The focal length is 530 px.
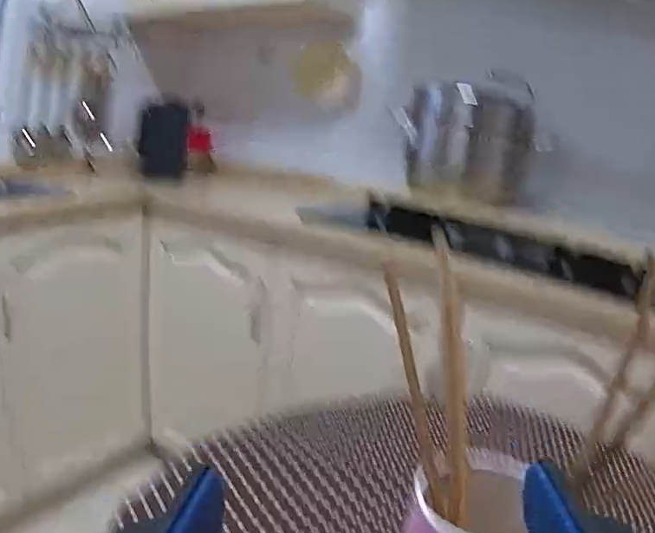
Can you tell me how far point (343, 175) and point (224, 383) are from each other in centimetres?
75.1

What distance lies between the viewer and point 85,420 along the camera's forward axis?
121.6 cm

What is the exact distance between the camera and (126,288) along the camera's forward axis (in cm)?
127.0

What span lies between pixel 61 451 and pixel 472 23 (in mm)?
1562

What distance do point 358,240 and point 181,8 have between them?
1.050m

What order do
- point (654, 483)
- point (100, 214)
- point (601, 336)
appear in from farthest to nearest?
point (100, 214) > point (601, 336) > point (654, 483)

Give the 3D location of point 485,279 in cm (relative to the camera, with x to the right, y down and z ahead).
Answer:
(26.2, 1.9, 86.1)

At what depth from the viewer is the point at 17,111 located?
1403 millimetres

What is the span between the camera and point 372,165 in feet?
5.179

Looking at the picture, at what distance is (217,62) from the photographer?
5.999 feet

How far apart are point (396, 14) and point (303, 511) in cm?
145.5

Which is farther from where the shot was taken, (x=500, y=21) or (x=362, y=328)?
(x=500, y=21)

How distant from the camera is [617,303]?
814mm

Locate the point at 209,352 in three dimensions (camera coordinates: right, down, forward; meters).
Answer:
(-0.282, 0.198, 1.233)

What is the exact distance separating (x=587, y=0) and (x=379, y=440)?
4.197 feet

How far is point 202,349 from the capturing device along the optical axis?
1243mm

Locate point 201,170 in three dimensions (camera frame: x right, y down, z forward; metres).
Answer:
(-0.435, -0.337, 1.795)

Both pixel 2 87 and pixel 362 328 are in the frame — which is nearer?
pixel 362 328

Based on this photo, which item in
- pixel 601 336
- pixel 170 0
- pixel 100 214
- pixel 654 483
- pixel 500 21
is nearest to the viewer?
pixel 654 483

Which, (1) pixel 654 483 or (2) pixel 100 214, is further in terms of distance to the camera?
(2) pixel 100 214

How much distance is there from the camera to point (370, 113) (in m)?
1.558

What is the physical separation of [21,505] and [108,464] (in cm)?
29.3

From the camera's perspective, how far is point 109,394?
1.277 metres
